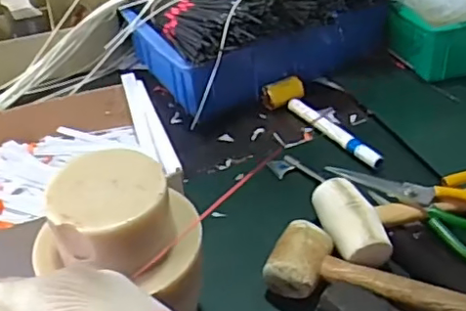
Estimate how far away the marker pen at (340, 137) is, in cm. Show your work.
Edges: (288, 101), (380, 164)
True size across the line of sight ≈ 12.1 cm
Apparent size = √((380 - 288)² + (164 - 101)²) = 112 px
Focal length ≈ 580 px
Distance from the camera = focal length × true size / apparent size = 580 × 12.1 / 112 = 62.7 cm
